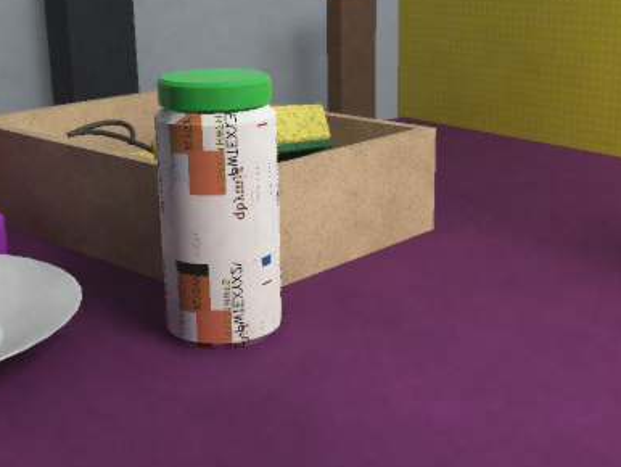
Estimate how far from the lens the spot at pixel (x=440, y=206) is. 75.8cm.
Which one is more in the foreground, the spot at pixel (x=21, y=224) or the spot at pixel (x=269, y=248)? The spot at pixel (x=269, y=248).
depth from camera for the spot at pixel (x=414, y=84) 111.2cm.
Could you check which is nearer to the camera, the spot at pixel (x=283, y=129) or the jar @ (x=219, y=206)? The jar @ (x=219, y=206).
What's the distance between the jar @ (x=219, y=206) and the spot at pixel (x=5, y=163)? 29.6cm.
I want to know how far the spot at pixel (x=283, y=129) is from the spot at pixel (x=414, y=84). 48.8cm.
